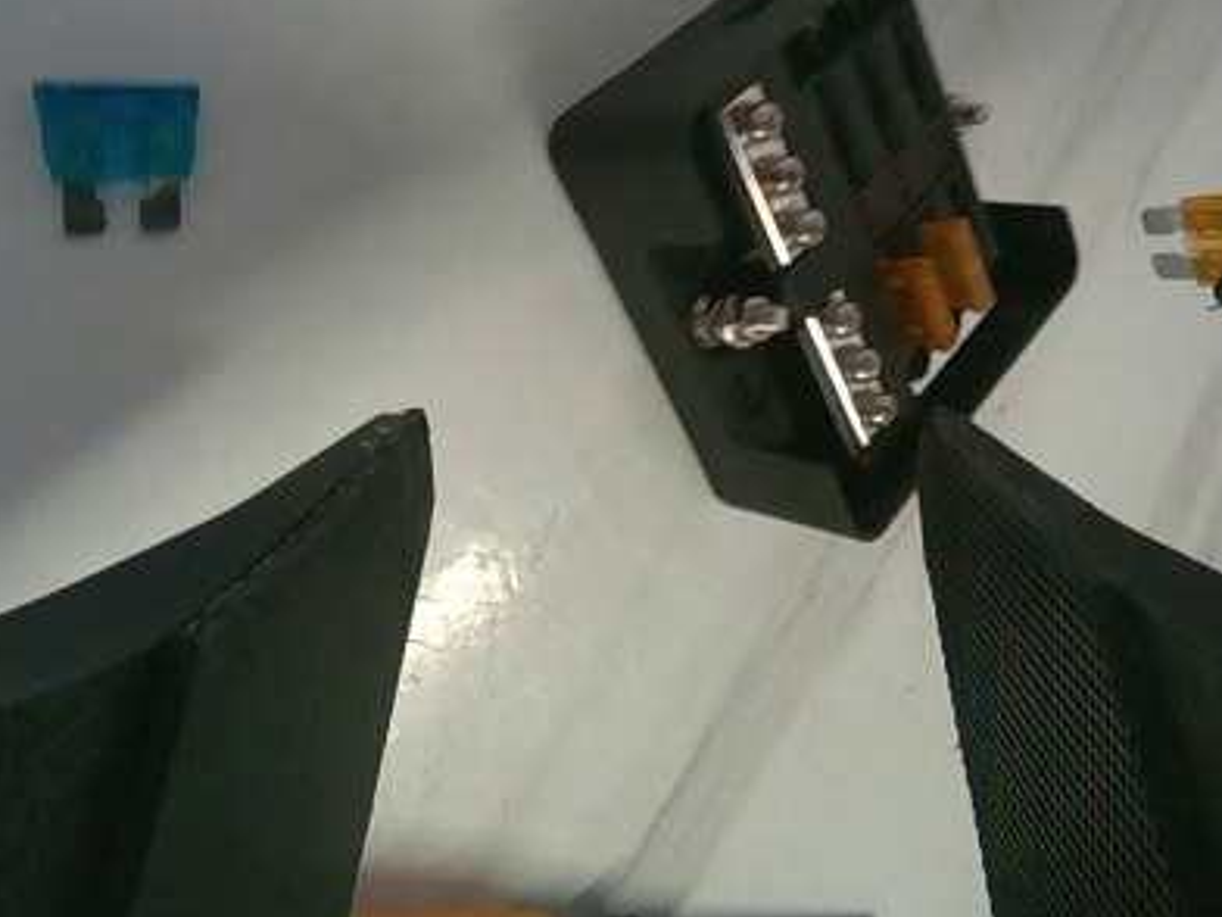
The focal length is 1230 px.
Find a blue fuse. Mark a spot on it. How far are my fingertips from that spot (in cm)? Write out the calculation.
Where the fingertips would meet: pixel (621, 427), depth ≈ 15.0 cm
Blue fuse: pixel (107, 132), depth ≈ 15.1 cm
Forward = object depth - fingertip depth = 15.1 - 15.0 = 0.1 cm
Right of the fingertips ≈ -6.4 cm
Down from the fingertips ≈ -3.6 cm
Total distance = √(forward² + right² + down²) = √(0.1² + (-6.4)² + (-3.6)²) = 7.3 cm
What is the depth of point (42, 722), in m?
0.062
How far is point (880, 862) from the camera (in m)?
0.272
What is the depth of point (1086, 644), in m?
0.088
